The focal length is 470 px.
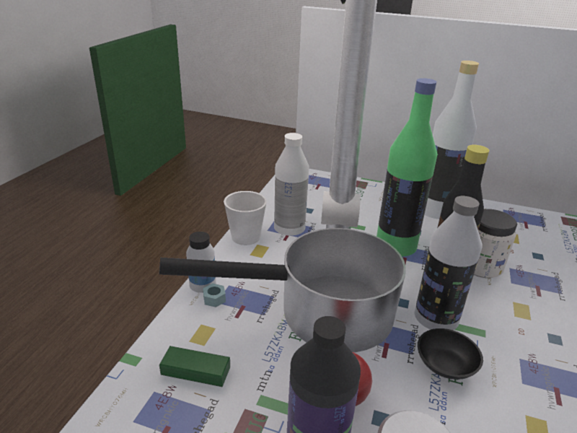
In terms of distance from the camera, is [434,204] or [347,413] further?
[434,204]

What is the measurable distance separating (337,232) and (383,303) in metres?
0.161

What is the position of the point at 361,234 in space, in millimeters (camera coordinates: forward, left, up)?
(730, -113, -27)

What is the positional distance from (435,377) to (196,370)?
0.306 m

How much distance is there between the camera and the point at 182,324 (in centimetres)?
67.9

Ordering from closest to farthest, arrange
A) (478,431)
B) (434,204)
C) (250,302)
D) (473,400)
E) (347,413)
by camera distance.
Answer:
(347,413), (478,431), (473,400), (250,302), (434,204)

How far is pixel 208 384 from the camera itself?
0.590m

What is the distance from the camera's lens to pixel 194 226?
2.589 metres

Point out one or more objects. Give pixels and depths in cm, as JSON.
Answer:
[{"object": "cup", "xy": [245, 221], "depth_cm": 81.8}, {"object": "jar", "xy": [495, 242], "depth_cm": 75.3}, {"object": "bottle", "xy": [323, 382], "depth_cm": 43.8}]

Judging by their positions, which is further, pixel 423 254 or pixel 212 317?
pixel 423 254

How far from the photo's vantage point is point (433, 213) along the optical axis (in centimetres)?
95.5

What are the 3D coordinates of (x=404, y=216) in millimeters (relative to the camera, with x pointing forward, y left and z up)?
(798, -196, 1)

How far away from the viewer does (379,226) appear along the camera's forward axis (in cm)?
85.0

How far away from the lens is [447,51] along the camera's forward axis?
103.6 cm

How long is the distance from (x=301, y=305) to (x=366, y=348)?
0.356ft

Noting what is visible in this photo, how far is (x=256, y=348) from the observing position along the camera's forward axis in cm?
64.5

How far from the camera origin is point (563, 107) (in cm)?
101.7

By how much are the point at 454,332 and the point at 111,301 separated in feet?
5.701
